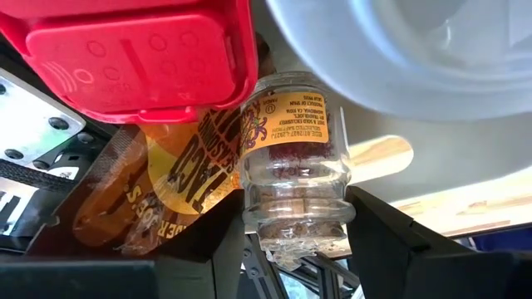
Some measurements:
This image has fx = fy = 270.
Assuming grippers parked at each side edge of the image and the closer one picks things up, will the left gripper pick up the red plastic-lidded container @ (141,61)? yes
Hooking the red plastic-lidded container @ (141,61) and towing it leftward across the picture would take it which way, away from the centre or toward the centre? away from the centre
